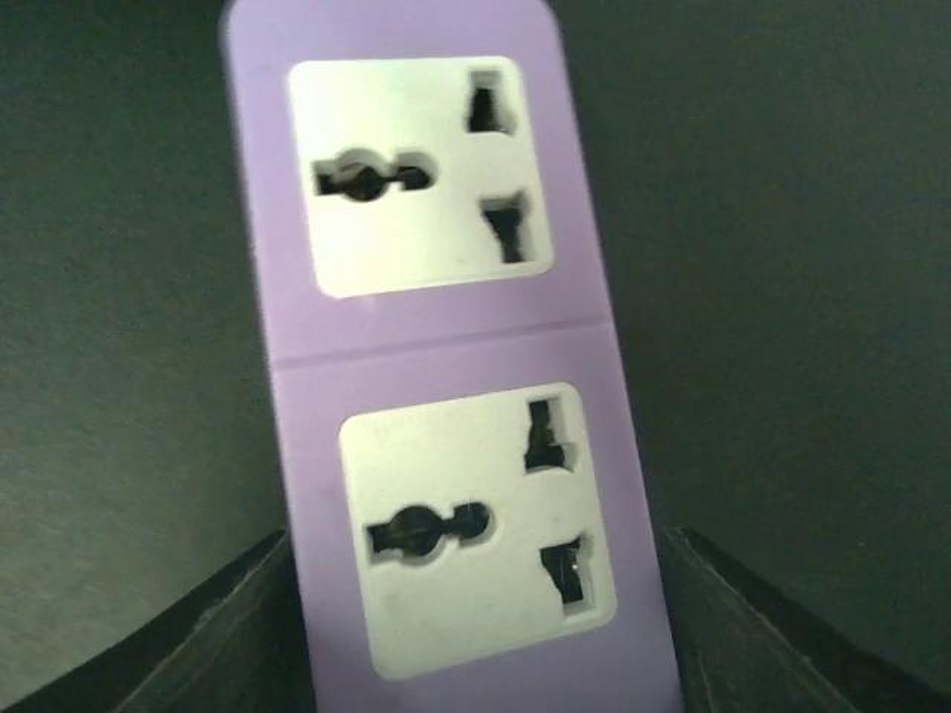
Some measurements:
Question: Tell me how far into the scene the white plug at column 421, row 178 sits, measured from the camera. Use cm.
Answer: 8.4 cm

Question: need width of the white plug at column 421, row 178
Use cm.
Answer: 3.4 cm

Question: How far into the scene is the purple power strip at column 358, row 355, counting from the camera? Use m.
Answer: 0.077 m

